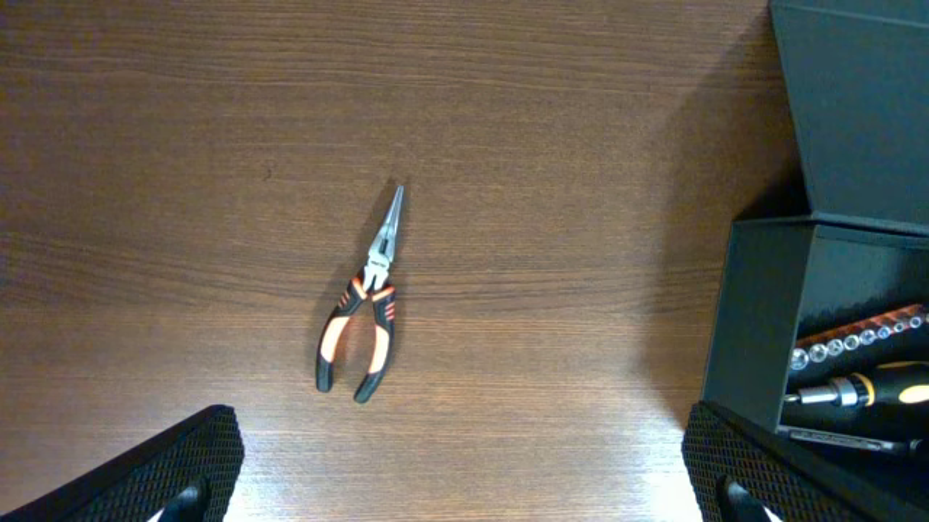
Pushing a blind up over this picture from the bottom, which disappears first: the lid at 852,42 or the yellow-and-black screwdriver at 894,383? The yellow-and-black screwdriver
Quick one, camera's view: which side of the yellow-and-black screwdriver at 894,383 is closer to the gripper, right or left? Left
